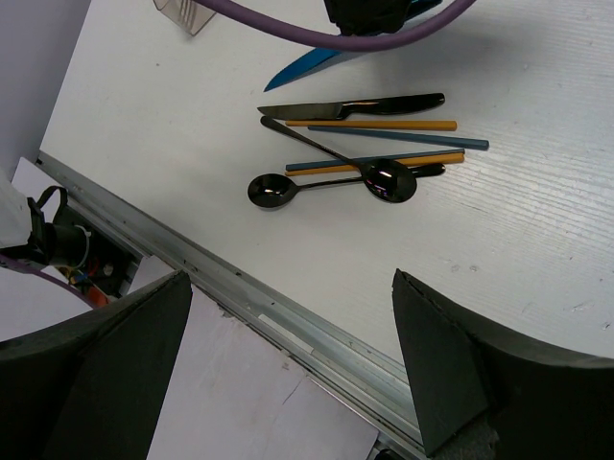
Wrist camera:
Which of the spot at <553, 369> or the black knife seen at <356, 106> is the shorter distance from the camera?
The spot at <553, 369>, I think.
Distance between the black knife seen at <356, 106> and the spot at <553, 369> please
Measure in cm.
37.3 centimeters
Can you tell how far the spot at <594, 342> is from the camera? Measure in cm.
About 27.8 centimeters.
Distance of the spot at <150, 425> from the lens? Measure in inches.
Looks like 4.4 inches.
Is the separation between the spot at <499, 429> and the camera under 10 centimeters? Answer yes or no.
yes
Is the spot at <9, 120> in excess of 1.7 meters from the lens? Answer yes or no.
no
